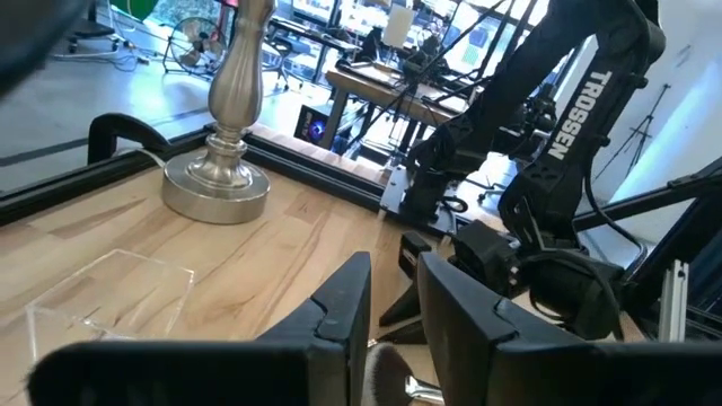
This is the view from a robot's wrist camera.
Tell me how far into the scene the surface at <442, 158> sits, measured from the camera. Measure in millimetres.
around 521 mm
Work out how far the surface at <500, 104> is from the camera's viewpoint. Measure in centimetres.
around 46.3 cm
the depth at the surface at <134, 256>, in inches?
around 13.4 in
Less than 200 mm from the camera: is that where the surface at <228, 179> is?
no
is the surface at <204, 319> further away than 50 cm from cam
no
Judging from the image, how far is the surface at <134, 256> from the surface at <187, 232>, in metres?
around 0.062 m
